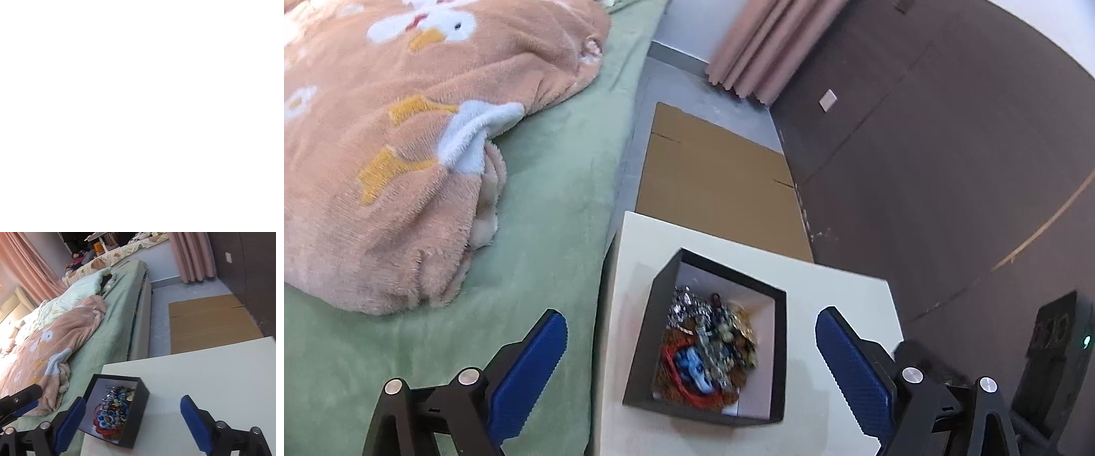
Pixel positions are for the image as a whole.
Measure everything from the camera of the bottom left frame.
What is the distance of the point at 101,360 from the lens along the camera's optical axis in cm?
40.3

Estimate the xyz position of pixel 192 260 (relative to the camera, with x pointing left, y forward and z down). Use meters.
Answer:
(-0.583, 1.209, -0.905)

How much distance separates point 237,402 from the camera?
17.8 cm

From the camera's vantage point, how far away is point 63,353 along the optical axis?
1.338 ft

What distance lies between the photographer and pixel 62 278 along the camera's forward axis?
1.687 meters

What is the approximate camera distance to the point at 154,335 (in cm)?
107.8

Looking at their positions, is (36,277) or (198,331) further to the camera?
(36,277)

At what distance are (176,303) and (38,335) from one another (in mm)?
1185

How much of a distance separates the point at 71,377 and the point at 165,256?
157.7cm

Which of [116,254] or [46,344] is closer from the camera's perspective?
[46,344]

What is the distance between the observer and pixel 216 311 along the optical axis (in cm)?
99.6

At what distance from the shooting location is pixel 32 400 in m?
0.118

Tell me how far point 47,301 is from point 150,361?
1.462 m

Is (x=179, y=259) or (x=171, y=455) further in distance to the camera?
(x=179, y=259)

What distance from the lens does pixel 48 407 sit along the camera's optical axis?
1.016 feet

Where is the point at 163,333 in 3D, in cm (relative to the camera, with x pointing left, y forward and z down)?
(-19.8, 105.2, -8.3)

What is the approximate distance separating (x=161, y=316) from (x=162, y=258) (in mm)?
776
